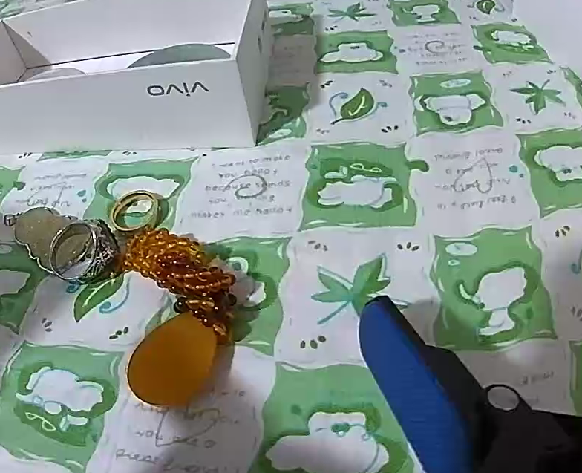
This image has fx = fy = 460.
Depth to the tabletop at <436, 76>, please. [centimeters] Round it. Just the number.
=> 22
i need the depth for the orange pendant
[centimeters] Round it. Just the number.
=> 13
